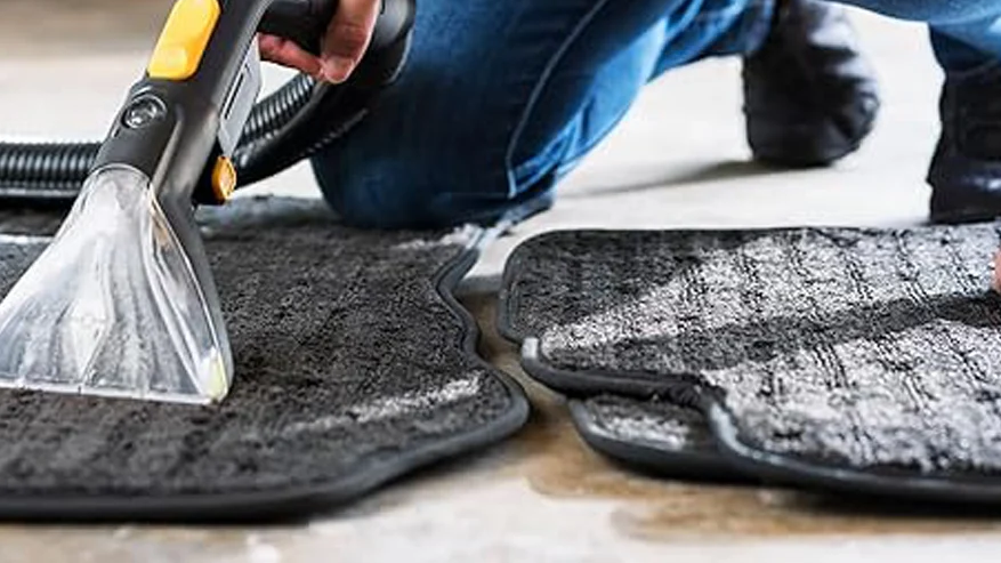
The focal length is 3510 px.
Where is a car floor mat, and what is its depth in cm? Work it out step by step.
Position in the image: (653, 436)
Endpoints: (566, 403), (750, 477)
Size in the image = √((750 - 566)² + (477 - 403)²) = 198 px
Actual size ≈ 8.0 cm
Distance from the camera = focal length · actual size / size in the image = 3510 · 8.0 / 198 = 141.8 cm
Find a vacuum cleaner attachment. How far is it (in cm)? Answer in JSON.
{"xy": [155, 190], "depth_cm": 144.2}
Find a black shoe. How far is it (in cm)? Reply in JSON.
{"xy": [807, 85], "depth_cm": 207.4}
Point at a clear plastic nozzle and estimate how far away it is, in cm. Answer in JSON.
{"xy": [109, 308], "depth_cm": 144.1}
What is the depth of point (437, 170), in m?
1.863
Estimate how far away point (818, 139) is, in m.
2.074
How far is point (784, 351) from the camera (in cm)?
150.9
